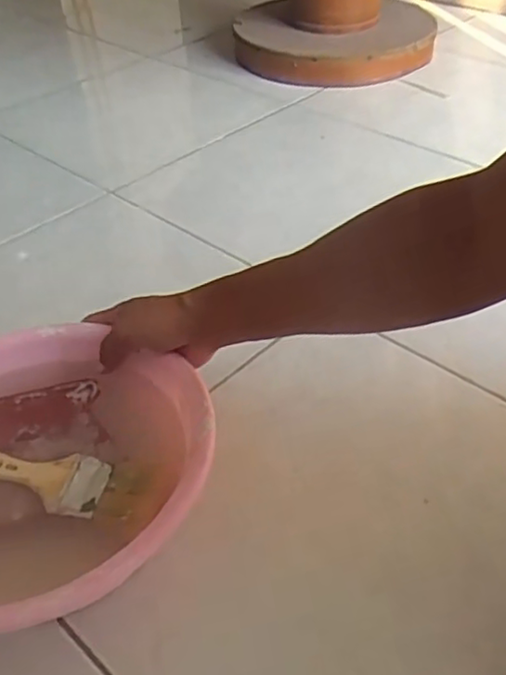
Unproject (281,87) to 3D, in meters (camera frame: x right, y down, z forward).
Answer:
(0.055, -0.476, 1.222)

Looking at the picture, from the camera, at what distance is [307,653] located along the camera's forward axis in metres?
0.48

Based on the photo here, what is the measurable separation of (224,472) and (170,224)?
0.43m

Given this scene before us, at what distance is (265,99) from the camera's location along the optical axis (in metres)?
1.22

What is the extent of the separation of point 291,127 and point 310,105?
0.389 ft

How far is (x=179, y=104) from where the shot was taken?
1.22 metres

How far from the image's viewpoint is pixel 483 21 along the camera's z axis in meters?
1.43

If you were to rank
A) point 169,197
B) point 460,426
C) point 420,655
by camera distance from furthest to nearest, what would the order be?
point 169,197 → point 460,426 → point 420,655

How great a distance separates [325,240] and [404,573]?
0.27 metres

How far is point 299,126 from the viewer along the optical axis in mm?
1088

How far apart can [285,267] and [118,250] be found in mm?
405

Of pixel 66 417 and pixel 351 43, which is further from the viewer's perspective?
pixel 351 43

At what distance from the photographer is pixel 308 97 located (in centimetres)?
119.1

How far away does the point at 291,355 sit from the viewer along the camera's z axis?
0.68 m

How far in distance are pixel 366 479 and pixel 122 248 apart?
45.6cm

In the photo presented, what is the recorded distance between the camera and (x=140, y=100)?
1234 millimetres

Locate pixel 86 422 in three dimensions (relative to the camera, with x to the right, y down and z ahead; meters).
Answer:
(-0.141, 0.072, 0.582)

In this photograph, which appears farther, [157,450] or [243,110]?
[243,110]

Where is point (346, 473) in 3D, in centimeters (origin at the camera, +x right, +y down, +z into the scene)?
(8.4, 12.1, 58.6)

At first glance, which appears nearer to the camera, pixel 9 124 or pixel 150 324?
pixel 150 324

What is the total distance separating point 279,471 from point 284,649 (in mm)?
152

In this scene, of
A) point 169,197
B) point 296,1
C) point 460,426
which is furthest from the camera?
point 296,1

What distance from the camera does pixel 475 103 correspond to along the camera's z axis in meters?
1.12
